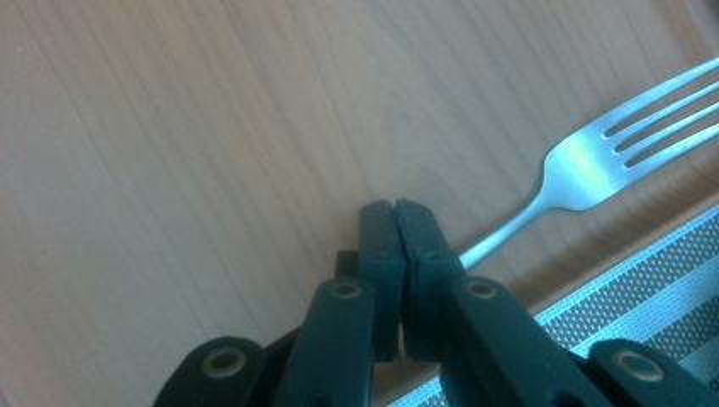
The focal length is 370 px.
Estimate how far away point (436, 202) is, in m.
0.123
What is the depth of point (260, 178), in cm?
12.1
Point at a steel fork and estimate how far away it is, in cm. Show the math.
Pixel: (585, 160)
Opposite edges: (573, 133), (610, 196)
Size in the image = √((610 − 573)² + (196 − 133)²) = 73 px
Physical size ≈ 2.5 cm
Depth = focal length × physical size / size in the image = 370 × 2.5 / 73 = 12.7 cm
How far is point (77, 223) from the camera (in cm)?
11.8
